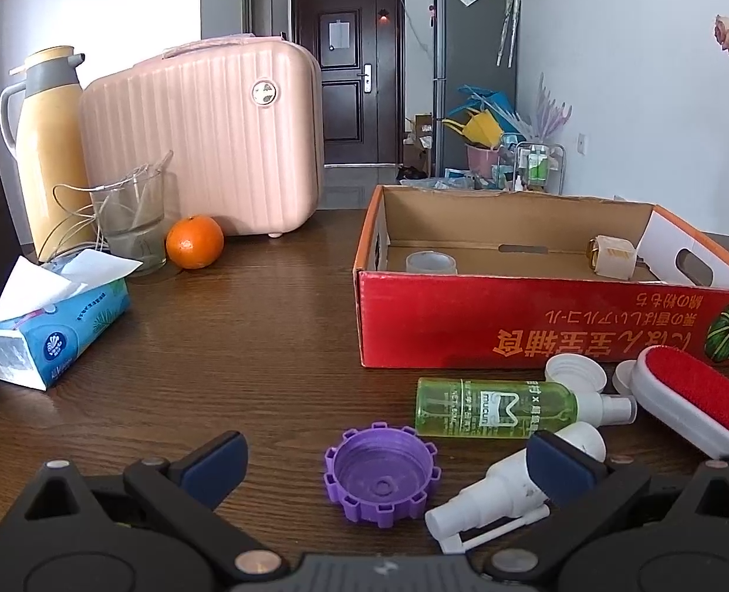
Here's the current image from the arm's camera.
- the depth at the surface at (195, 534)?
- 6.3 cm
- Now find how far the surface at (195, 534) is from the surface at (316, 374).
- 22.8 cm
- Say the depth of the surface at (516, 69).
- 260.8 cm
